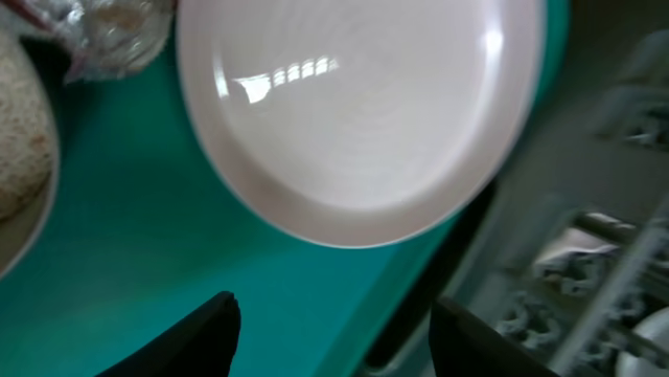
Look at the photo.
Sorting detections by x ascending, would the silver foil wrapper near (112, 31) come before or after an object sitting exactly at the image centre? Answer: before
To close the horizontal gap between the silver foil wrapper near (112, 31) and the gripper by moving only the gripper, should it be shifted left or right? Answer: left
